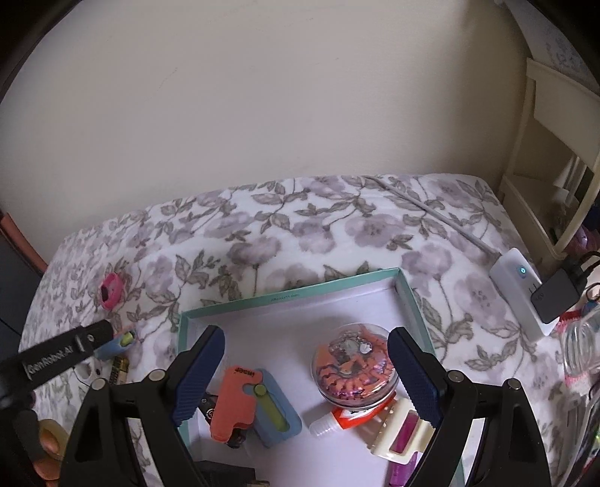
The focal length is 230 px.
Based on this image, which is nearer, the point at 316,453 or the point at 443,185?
the point at 316,453

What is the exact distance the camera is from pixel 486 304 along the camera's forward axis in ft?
0.651

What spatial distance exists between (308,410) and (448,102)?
0.467 metres

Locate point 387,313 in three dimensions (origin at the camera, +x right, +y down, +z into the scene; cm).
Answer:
(8.2, 5.0, 21.5)

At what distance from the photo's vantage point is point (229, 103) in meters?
0.290

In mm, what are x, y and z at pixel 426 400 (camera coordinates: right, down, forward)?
(45, 50, 65)

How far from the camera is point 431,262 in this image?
0.242 m

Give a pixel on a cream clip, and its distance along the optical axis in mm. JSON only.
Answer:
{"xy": [401, 438], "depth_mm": 127}

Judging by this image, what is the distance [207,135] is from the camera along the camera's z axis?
12.92 inches

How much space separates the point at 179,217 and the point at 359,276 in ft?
1.096

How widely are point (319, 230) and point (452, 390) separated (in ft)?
0.833

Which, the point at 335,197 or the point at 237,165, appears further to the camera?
the point at 237,165

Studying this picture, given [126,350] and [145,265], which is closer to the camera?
[126,350]

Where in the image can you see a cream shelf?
(555, 150)

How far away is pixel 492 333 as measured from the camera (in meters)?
0.178

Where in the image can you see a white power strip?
(521, 289)

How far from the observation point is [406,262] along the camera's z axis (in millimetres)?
248

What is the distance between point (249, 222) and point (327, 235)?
0.384ft

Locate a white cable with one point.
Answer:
(443,217)

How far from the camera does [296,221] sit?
311 mm

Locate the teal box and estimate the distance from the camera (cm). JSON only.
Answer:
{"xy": [285, 296], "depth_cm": 22.0}

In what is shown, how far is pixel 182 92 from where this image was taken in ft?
0.869

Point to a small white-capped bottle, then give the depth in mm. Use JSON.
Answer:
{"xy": [338, 420], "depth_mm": 149}
